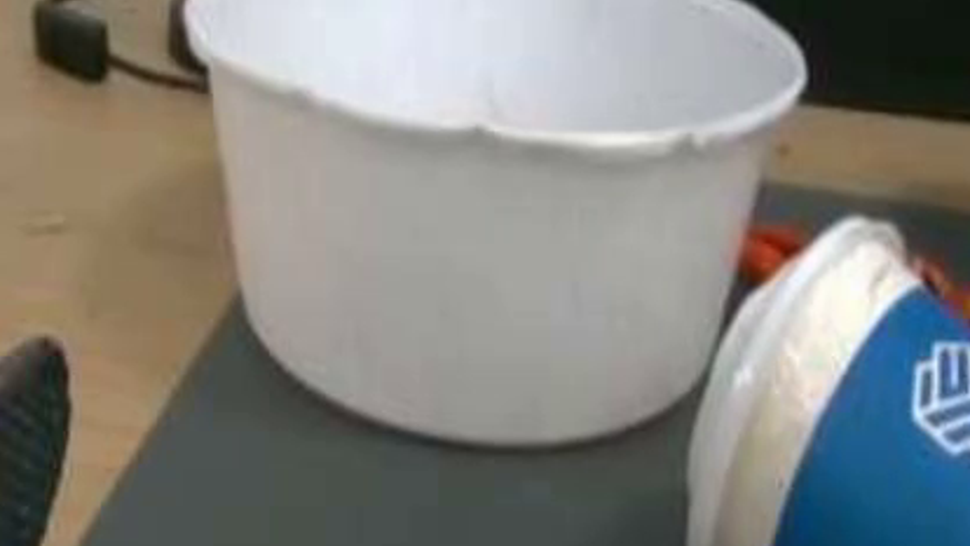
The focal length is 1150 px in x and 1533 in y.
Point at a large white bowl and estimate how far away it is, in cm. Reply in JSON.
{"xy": [495, 146], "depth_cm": 32.7}
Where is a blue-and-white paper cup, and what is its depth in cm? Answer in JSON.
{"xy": [886, 497], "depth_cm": 25.8}
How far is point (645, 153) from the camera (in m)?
0.33
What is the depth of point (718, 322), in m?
0.42
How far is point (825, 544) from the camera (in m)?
0.27
